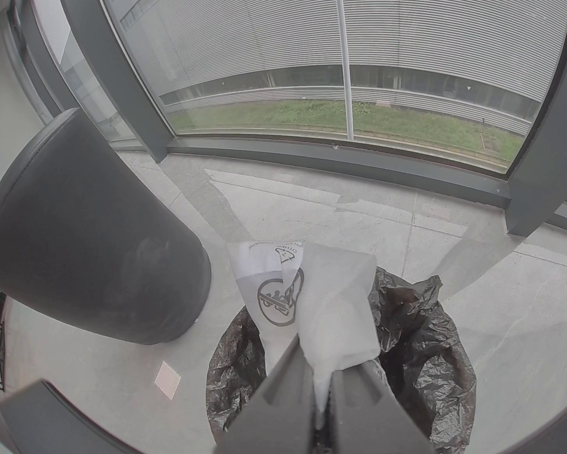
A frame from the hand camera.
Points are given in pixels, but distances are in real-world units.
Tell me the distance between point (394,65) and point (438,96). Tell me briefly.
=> That's roughly 12 cm.
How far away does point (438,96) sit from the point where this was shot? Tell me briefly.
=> 32 cm.
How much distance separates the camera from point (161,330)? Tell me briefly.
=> The depth is 38 cm.
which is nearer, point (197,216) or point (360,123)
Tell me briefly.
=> Point (360,123) is in front.
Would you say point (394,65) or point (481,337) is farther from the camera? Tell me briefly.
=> Looks like point (394,65).
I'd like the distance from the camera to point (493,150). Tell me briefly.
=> It's about 32 cm away.
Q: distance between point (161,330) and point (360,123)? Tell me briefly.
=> roughly 69 cm
